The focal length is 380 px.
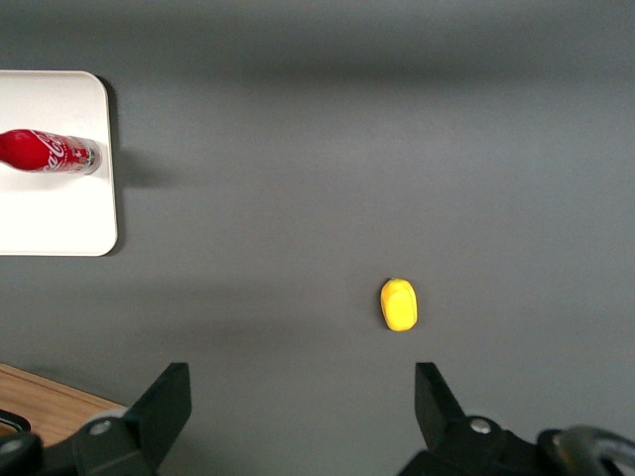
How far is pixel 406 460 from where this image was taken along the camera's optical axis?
638mm

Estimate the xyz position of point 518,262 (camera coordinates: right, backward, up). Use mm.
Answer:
(302, -585, -37)

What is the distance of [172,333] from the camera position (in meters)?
0.602

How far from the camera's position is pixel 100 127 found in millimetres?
553

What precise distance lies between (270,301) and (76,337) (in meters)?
0.316

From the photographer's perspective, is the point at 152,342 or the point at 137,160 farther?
the point at 152,342

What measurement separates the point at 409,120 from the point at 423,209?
132 mm

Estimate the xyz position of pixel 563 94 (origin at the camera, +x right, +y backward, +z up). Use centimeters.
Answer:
(34.8, -54.7, 20.8)

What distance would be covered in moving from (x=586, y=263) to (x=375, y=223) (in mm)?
335

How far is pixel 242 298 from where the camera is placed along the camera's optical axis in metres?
0.594

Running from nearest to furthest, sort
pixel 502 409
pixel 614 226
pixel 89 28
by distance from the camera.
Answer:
1. pixel 89 28
2. pixel 614 226
3. pixel 502 409

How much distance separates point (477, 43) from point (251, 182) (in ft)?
1.246

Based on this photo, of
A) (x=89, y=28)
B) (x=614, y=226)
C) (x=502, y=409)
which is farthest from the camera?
(x=502, y=409)

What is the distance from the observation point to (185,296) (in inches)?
23.33

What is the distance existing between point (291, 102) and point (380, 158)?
152mm

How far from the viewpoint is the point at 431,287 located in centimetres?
59.1

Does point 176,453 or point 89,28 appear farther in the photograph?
point 176,453

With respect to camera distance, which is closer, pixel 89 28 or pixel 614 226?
pixel 89 28

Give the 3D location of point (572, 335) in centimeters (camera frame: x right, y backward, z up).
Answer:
(40.0, -60.4, -15.5)

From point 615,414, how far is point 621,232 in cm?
30.4

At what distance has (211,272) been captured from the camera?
1.926ft

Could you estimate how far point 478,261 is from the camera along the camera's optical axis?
585mm

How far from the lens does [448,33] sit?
0.535 metres
